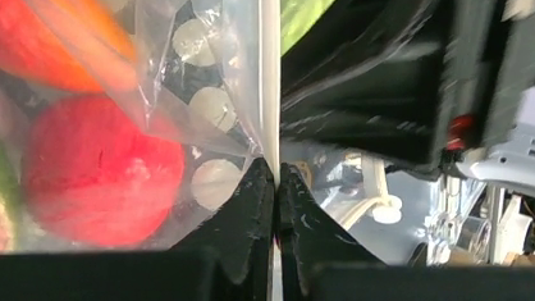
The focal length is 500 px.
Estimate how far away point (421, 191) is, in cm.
87.1
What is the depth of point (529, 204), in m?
1.487
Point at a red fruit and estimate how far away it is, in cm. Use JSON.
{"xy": [103, 170], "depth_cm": 23.4}
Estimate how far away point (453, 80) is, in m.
0.166
